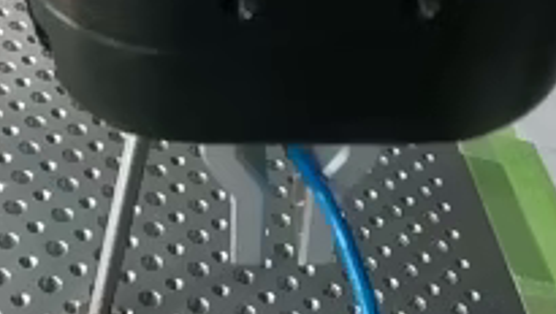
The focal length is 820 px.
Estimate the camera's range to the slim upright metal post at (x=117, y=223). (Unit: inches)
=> 10.6in
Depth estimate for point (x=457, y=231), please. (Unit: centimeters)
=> 42.0cm
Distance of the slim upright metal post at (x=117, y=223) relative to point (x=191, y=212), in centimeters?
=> 10.5cm
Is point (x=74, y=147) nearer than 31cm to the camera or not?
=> no
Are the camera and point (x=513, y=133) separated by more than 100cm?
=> no
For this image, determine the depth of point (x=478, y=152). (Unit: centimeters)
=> 48.0cm
